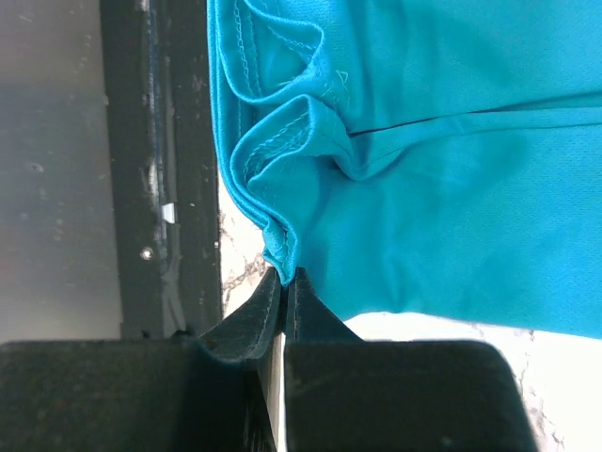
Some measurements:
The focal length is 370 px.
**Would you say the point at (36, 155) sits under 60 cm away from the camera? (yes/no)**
Yes.

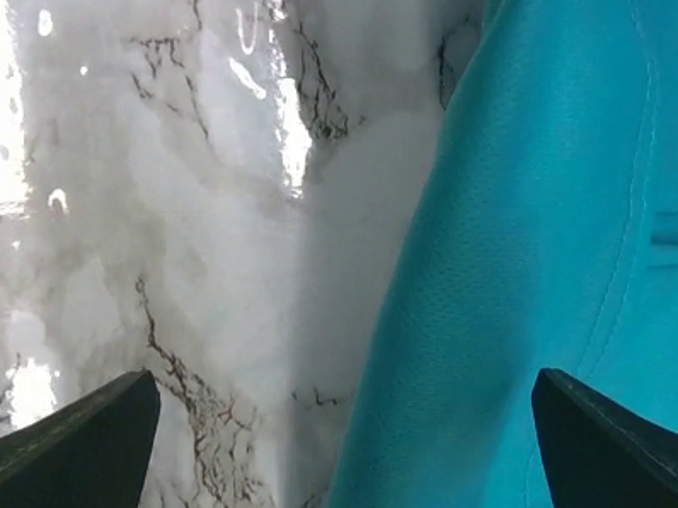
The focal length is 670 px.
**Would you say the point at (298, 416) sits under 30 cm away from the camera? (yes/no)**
Yes.

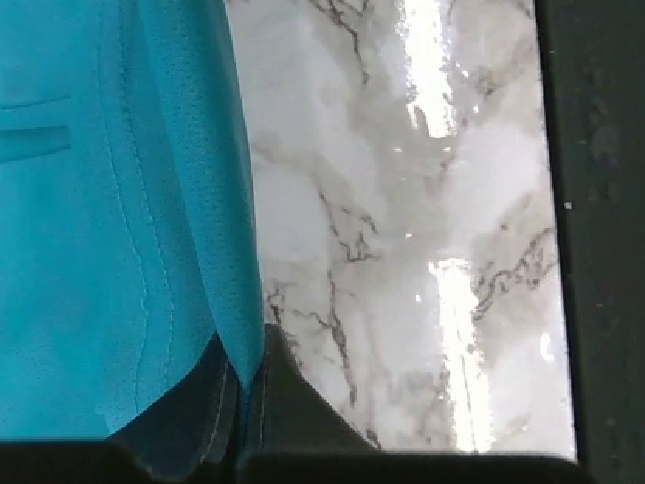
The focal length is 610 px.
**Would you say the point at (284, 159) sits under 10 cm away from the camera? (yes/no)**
No.

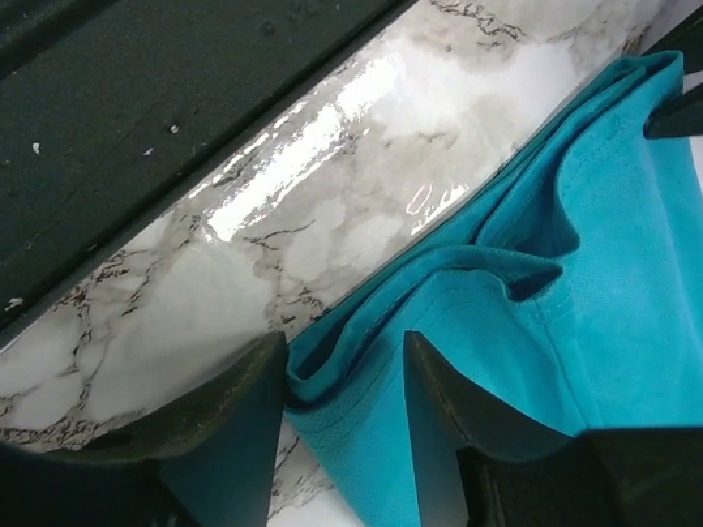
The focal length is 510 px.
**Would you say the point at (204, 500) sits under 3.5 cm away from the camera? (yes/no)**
No.

